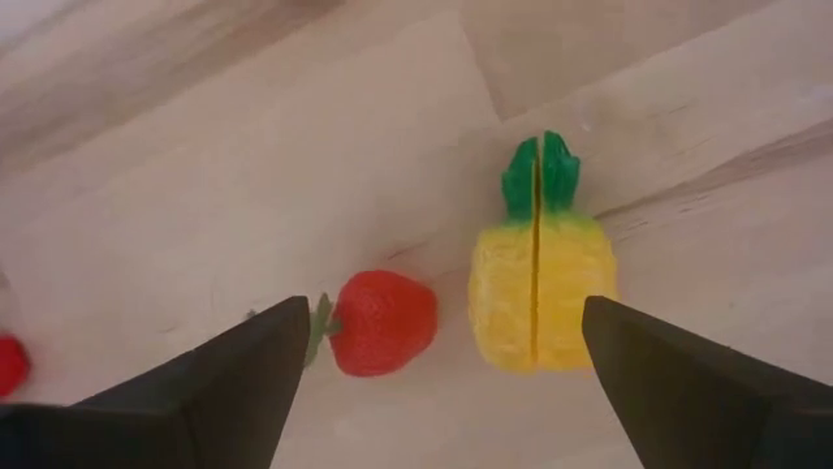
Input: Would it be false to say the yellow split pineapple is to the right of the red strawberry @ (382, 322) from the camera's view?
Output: no
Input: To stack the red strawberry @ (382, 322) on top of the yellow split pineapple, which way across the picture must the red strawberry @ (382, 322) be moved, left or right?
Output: right
